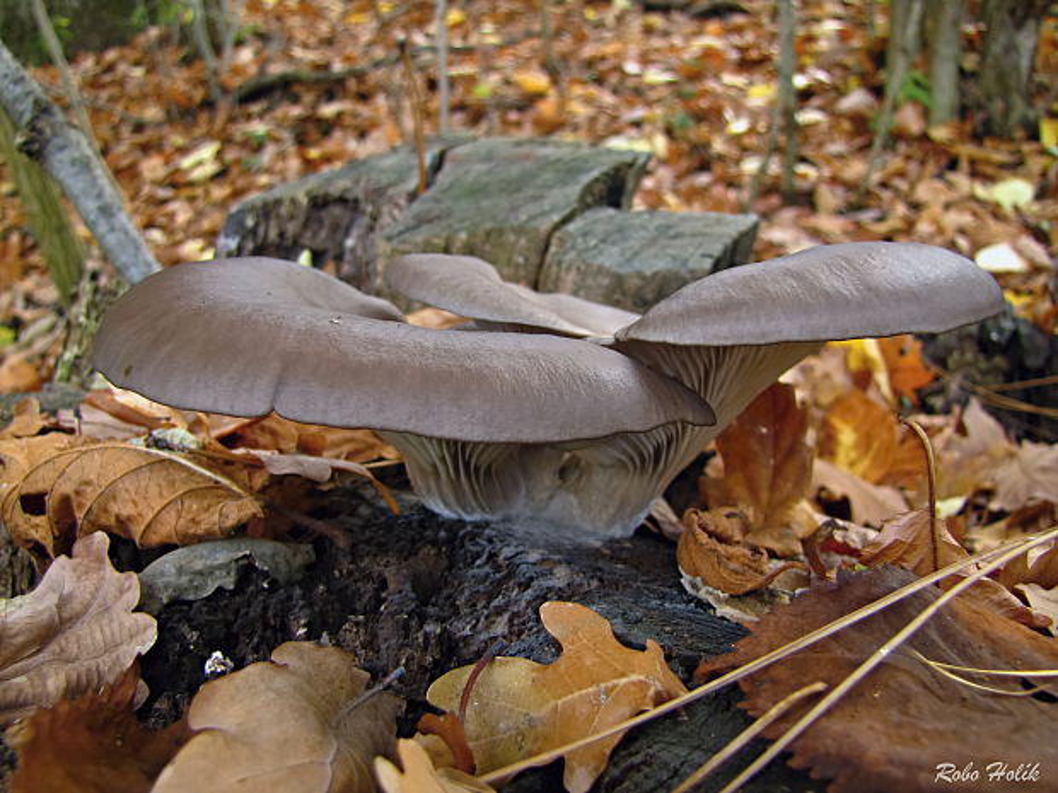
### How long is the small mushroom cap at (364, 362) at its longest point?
About 95 mm.

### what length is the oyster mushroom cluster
About 145 mm.

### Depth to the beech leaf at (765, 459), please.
About 228 mm.

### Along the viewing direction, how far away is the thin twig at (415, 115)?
About 319 mm.

